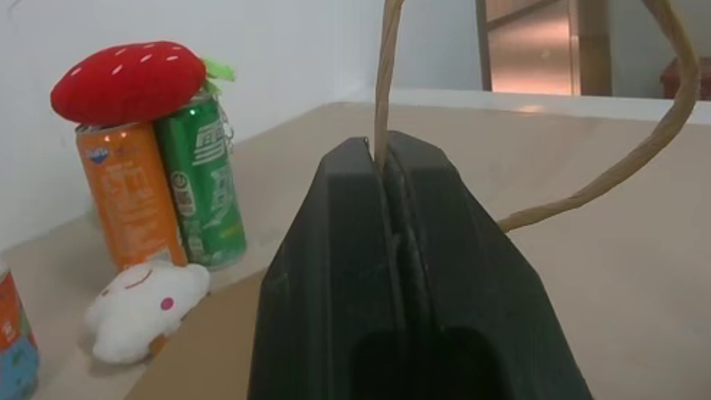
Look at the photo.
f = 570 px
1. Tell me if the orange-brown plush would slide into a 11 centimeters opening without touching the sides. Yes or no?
Yes
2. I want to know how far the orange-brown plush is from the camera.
Approx. 40.6 centimeters
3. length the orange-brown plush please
Approx. 10.9 centimeters
